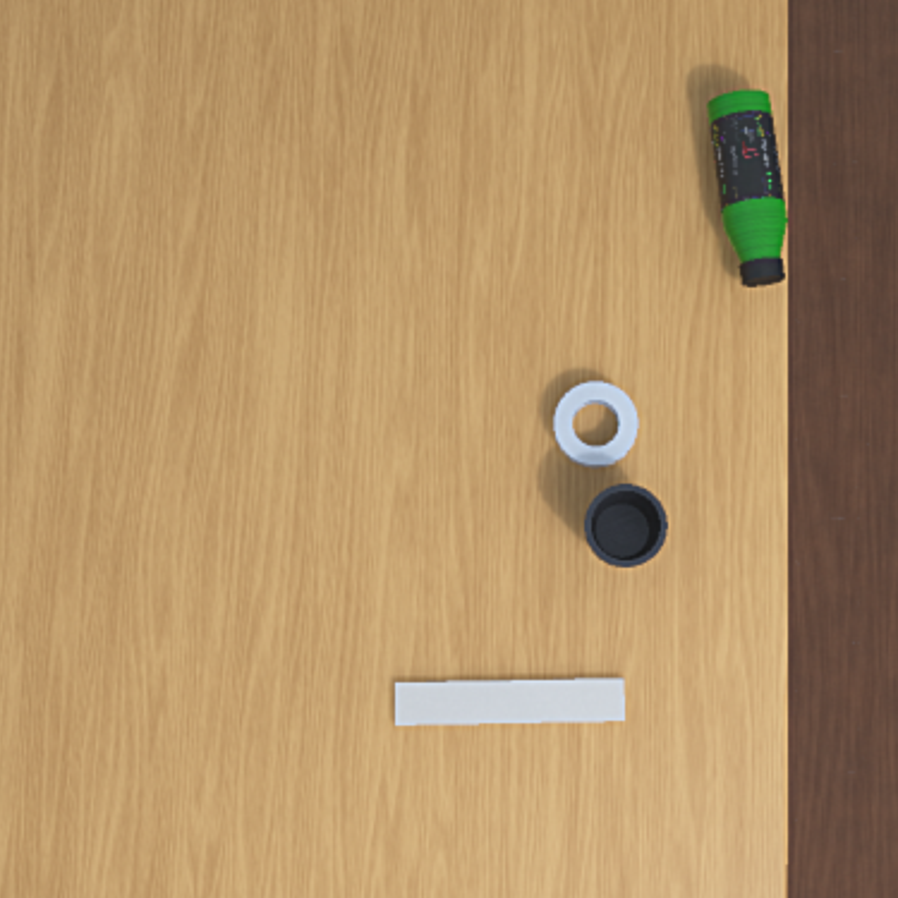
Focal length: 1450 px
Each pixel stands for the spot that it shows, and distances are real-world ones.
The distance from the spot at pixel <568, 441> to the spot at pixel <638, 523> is 7.3 cm.
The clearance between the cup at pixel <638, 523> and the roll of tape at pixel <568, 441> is 2.0 cm.
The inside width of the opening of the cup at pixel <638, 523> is 4.5 cm.
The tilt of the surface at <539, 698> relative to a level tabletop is 0 degrees.
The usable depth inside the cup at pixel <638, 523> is 5.4 cm.
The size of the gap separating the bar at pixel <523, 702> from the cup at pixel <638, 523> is 7.4 cm.
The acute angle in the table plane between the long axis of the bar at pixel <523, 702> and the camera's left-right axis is 0 degrees.
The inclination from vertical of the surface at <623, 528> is 90 degrees.
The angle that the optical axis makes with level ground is 82 degrees.
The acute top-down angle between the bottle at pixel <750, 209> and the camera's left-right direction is 84 degrees.
